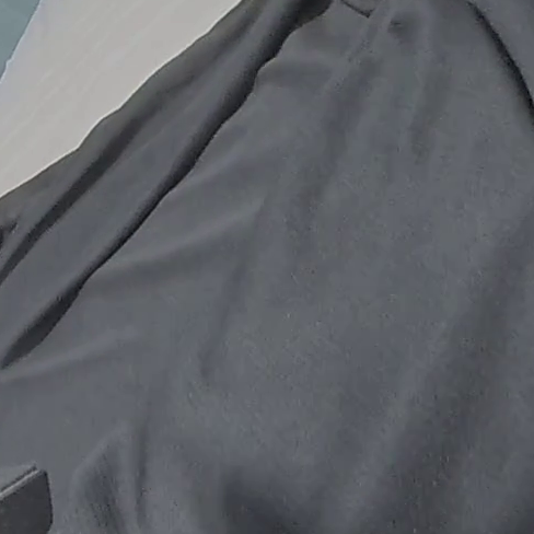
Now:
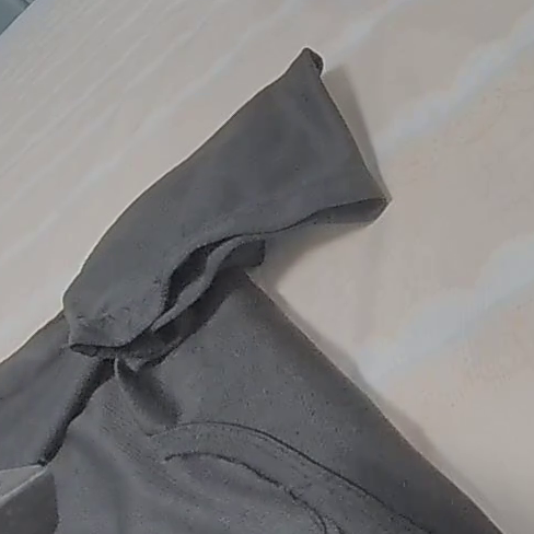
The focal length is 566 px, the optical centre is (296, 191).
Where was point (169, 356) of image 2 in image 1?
out of view
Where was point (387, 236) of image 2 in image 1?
out of view
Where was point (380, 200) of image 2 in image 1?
out of view
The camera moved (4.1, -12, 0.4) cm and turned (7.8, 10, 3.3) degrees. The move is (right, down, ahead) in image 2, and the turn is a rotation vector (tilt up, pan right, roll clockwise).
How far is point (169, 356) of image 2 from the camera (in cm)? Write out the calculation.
Same point in image 1: out of view, so can't triangulate
Depth by eye ~ 20.7 cm
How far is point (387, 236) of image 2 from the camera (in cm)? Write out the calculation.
Same point in image 1: out of view, so can't triangulate
Depth by eye ~ 18.8 cm
